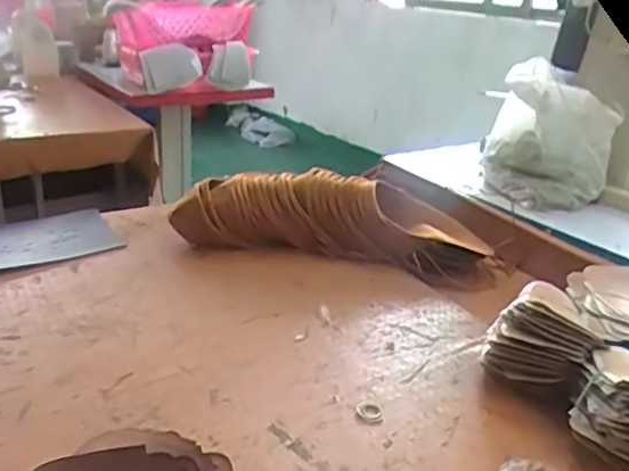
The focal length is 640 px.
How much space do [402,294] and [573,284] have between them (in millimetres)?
227

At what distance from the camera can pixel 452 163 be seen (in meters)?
1.384

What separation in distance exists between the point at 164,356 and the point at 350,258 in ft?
1.308

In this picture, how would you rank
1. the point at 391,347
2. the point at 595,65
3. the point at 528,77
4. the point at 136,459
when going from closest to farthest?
the point at 136,459 < the point at 391,347 < the point at 528,77 < the point at 595,65

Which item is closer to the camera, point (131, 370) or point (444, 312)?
point (131, 370)

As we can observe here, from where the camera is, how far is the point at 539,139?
43.89 inches

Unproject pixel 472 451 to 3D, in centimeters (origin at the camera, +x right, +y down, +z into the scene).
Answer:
(15.5, 21.3, 64.1)

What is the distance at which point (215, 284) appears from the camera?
0.914 metres

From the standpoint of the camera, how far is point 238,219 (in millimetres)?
1024

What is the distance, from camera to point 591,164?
3.700ft

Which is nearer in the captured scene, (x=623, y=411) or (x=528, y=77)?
(x=623, y=411)

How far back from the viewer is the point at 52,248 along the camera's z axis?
3.249 ft

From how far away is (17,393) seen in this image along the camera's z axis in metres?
0.659

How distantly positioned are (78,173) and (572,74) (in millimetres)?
1209

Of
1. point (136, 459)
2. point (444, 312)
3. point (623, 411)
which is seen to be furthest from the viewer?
point (444, 312)

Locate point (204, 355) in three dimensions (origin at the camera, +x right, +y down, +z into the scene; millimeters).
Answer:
(-130, 142, 744)

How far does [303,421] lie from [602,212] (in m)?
0.745

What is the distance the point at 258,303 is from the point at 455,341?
263mm

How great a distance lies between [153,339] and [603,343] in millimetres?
512

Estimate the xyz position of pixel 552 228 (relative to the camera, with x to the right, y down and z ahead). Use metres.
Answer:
(0.388, -0.012, 1.071)

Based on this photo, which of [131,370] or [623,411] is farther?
[131,370]

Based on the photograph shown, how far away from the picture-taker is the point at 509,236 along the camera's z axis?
1.101 meters

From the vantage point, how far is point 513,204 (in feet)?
3.600
